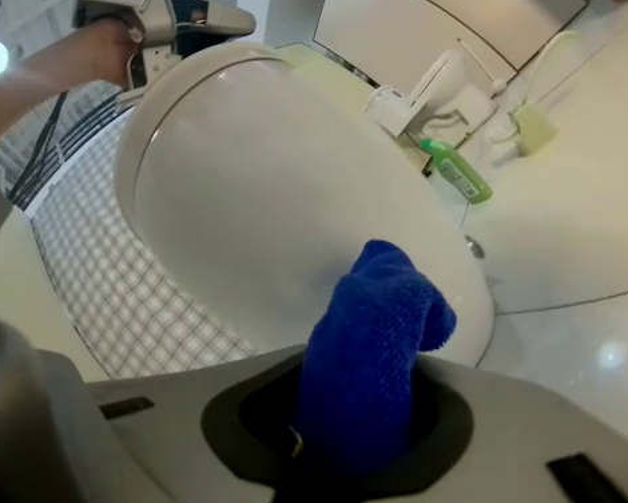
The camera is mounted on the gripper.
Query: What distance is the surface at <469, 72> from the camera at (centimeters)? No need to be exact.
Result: It's roughly 66 centimeters from the lens.
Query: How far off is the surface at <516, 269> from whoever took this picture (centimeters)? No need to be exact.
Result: Looks like 21 centimeters.
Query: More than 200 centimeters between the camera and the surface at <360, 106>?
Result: No
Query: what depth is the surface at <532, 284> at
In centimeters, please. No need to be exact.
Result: The depth is 17 centimeters.
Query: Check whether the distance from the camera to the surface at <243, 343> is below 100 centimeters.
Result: Yes
